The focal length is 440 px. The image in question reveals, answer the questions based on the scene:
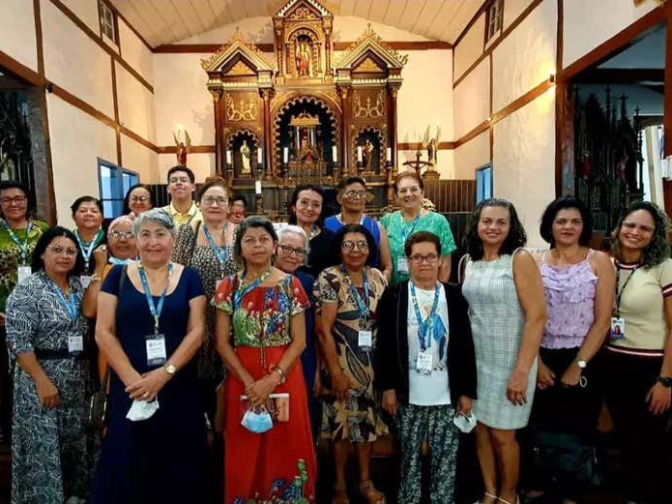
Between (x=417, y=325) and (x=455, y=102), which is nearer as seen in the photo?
(x=417, y=325)

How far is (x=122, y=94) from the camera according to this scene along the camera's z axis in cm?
653

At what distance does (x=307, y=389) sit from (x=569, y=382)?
3.88 ft

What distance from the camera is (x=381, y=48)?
23.2ft

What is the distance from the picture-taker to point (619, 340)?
81.9 inches

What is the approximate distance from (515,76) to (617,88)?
61.0 inches

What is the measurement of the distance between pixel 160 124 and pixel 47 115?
382 cm

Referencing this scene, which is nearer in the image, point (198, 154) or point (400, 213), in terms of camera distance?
point (400, 213)

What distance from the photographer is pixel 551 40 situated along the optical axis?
15.4 feet

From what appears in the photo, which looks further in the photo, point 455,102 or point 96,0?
point 455,102

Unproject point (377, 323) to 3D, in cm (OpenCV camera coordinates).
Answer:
(19, 33, 204)

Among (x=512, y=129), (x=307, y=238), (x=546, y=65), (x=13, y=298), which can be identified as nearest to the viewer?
(x=13, y=298)

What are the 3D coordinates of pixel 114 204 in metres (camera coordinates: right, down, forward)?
(-3.24, -0.69, 6.36)

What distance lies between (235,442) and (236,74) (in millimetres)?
6542

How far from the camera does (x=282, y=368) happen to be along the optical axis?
184 cm

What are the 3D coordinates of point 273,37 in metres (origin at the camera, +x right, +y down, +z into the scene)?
(-1.15, -3.93, 8.04)

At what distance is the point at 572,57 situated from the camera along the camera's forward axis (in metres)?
4.31

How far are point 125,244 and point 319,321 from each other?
123cm

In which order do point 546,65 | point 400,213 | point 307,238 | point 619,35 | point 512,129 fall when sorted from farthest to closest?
point 512,129, point 546,65, point 619,35, point 400,213, point 307,238

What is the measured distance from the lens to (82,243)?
264 centimetres

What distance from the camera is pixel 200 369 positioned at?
2297 millimetres

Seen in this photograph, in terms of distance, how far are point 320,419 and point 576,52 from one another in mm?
4138

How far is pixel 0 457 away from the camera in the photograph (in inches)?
92.8
